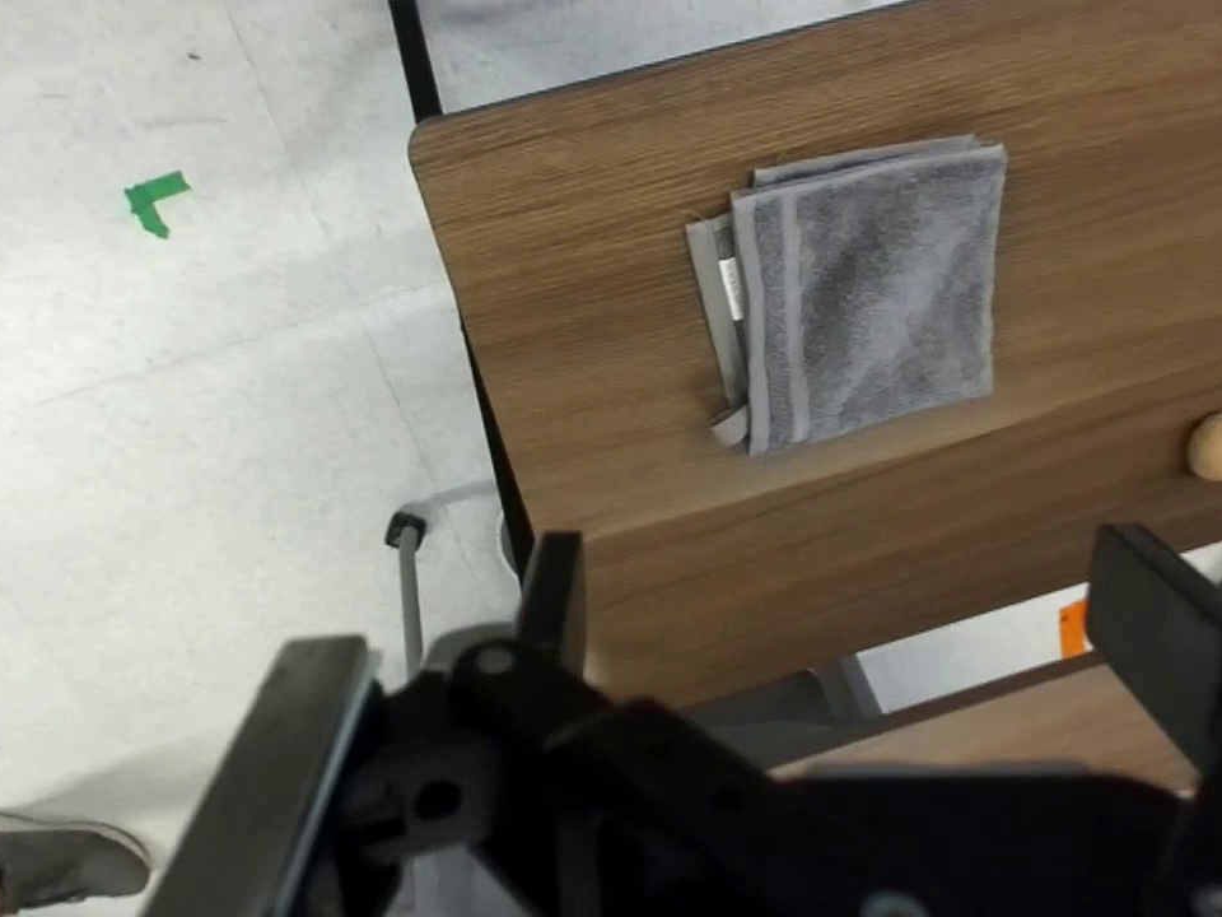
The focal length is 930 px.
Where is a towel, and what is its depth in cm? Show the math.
Position in the image: (868, 237)
Endpoints: (867, 163), (886, 419)
Size in the image = √((886 − 867)² + (419 − 163)²) = 257 px
True size ≈ 16.5 cm
Depth = focal length × true size ÷ size in the image = 930 × 16.5 ÷ 257 = 59.7 cm
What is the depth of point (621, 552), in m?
0.635
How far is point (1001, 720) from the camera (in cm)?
58.4
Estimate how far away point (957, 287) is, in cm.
59.2
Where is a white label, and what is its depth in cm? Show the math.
Position in the image: (727, 265)
Endpoints: (726, 258), (742, 320)
Size in the image = √((742 − 726)² + (320 − 258)²) = 64 px
True size ≈ 3.9 cm
Depth = focal length × true size ÷ size in the image = 930 × 3.9 ÷ 64 = 56.7 cm
